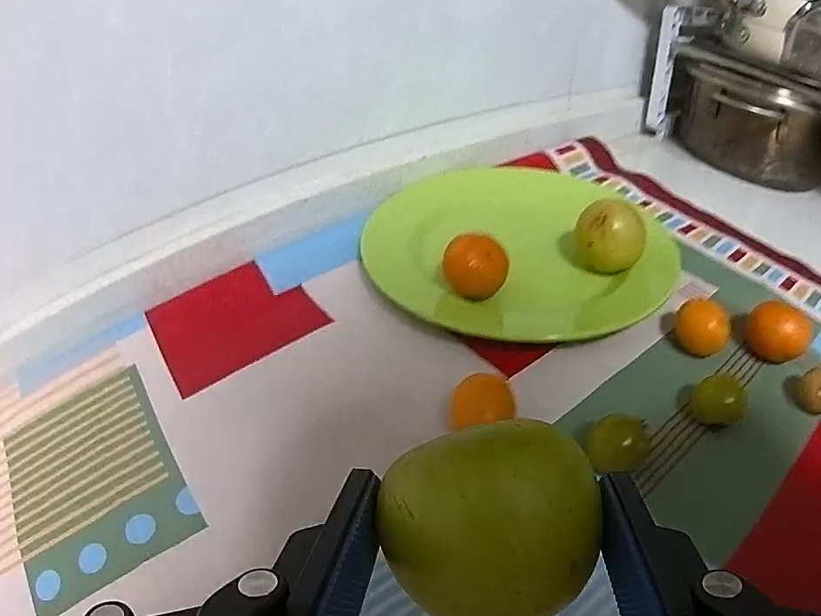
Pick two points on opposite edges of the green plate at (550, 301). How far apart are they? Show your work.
Real span ≈ 21.7 cm
Edges: (361, 235), (677, 275)
Span in pixels = √((677 - 361)² + (275 - 235)²) = 319 px
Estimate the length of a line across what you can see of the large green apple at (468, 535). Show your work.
Real span ≈ 4.5 cm
Edges: (387, 561), (599, 495)
Span in pixels = √((599 - 387)² + (561 - 495)²) = 222 px
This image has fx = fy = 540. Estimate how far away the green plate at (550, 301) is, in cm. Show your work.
Depth = focal length · real span / span in pixels = 540 · 21.7 / 319 = 36.7 cm
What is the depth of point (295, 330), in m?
0.314
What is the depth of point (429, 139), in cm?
42.1
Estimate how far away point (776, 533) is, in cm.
21.8
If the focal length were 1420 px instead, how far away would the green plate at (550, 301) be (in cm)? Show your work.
Depth = focal length · real span / span in pixels = 1420 · 21.7 / 319 = 96.6 cm
